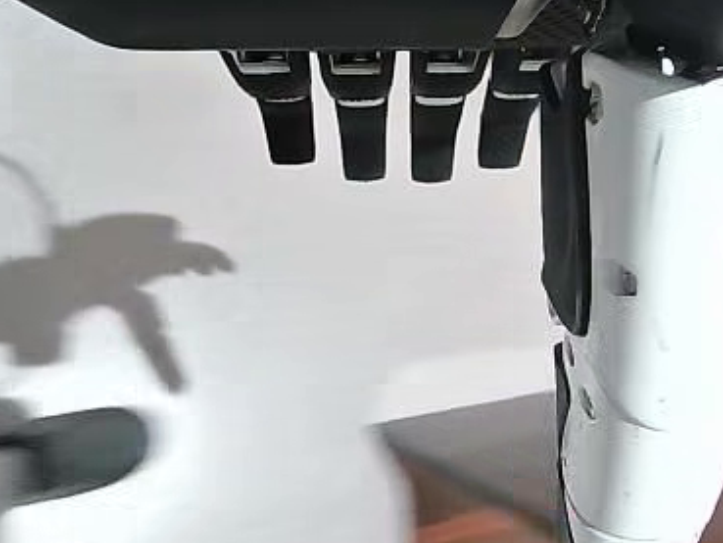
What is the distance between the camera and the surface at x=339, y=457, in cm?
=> Its depth is about 56.5 centimeters.
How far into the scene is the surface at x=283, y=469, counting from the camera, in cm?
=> It's roughly 54.2 centimeters from the lens.
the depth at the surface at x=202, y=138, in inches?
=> Around 22.2 inches.
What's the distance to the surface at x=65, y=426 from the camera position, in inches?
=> It's roughly 19.0 inches from the lens.
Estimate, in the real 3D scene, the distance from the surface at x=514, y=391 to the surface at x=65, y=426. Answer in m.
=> I'd say 0.406 meters.
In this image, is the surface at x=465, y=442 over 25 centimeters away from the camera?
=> yes
